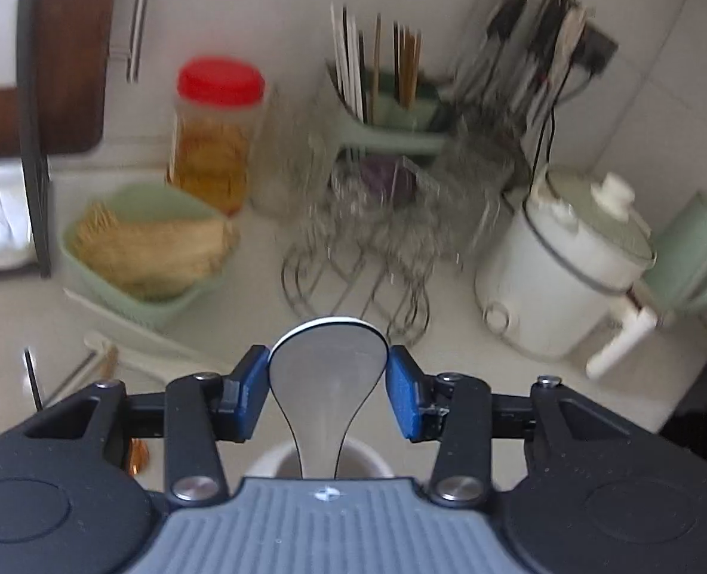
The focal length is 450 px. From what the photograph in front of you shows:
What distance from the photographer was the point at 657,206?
882 mm

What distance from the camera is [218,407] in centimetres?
10.0

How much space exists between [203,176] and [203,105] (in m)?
0.081

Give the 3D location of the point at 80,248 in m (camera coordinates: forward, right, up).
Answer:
(0.324, -0.228, 0.029)

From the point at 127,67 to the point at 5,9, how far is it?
16.9 centimetres

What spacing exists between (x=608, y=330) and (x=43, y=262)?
71.1cm

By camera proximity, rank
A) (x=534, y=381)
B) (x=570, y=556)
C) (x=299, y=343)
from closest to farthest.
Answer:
(x=570, y=556) < (x=299, y=343) < (x=534, y=381)

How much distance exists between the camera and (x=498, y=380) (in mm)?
468

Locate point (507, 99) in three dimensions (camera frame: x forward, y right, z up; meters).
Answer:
(0.574, 0.224, 0.264)

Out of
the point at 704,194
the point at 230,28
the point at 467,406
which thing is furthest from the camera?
the point at 704,194

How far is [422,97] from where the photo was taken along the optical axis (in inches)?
21.49

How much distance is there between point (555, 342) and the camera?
19.35 inches

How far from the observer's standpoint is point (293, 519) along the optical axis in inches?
2.20

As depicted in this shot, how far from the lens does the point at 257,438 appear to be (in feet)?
1.094

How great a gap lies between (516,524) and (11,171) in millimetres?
547

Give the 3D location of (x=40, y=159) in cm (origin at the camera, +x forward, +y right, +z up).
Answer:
(30.8, -27.2, 10.7)

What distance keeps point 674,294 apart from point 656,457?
2.461 feet

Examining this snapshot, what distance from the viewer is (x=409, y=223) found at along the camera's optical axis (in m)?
0.470

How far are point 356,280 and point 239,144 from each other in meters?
0.195

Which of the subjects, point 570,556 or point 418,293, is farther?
point 418,293

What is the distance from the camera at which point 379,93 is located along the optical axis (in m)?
0.519

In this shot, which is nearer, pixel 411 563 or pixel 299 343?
pixel 411 563

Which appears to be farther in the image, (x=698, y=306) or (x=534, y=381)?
(x=698, y=306)
